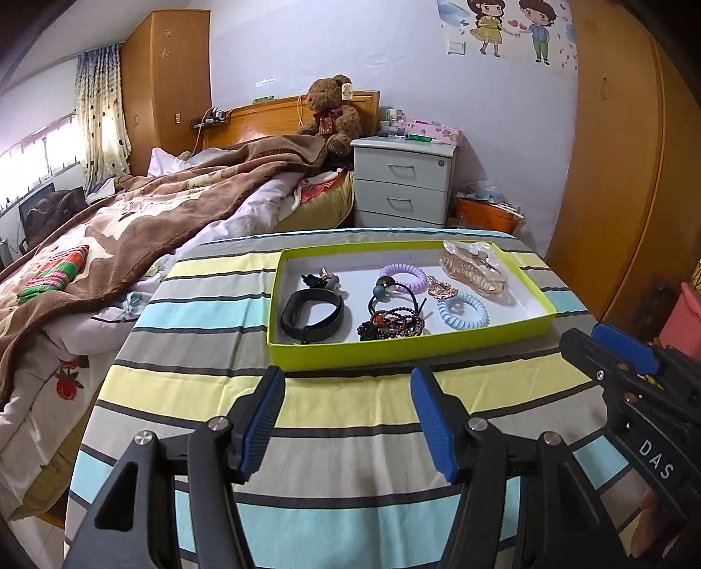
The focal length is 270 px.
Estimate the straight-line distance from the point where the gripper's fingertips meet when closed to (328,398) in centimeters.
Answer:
7.4

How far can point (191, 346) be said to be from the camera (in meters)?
0.228

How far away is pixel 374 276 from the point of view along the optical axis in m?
0.310

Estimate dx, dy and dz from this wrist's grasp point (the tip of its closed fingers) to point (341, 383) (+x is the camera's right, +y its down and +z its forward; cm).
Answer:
(-0.4, 2.9, 7.2)

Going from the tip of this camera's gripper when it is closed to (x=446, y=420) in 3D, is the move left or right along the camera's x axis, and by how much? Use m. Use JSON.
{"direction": "right", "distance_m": 0.033}

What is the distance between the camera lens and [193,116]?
150.0cm

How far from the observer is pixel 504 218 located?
3.477ft

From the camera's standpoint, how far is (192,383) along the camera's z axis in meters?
0.196

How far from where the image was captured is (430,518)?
0.390ft

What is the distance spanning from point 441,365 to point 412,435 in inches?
2.77

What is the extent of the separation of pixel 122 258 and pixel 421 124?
129.0 centimetres

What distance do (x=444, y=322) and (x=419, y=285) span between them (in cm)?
5.4

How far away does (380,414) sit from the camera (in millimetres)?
181

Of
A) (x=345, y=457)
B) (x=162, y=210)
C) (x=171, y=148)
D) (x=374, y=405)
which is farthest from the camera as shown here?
(x=171, y=148)

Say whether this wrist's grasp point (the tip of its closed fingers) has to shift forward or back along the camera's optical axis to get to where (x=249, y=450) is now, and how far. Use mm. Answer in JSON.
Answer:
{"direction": "back", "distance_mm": 61}

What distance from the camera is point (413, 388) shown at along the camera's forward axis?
4.40 inches

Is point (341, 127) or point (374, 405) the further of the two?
point (341, 127)

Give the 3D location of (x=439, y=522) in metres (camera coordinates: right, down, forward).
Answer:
(0.057, 0.135, 0.116)

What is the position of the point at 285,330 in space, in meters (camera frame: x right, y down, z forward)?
(-0.054, 0.026, 0.232)

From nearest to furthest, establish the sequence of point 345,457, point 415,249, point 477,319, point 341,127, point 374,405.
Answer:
point 345,457 < point 374,405 < point 477,319 < point 415,249 < point 341,127

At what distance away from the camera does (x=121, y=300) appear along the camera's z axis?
38.4 centimetres

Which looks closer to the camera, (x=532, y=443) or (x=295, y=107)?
(x=532, y=443)

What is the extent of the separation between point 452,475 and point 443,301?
0.222 metres

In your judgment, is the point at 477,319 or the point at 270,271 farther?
the point at 270,271

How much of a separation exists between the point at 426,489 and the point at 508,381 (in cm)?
11.9

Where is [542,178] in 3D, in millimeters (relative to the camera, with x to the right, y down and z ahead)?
(1018, -640, 1019)

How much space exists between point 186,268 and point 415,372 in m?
0.359
